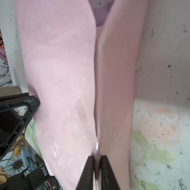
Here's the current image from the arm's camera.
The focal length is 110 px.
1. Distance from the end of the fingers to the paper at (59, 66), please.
About 8.2 cm.
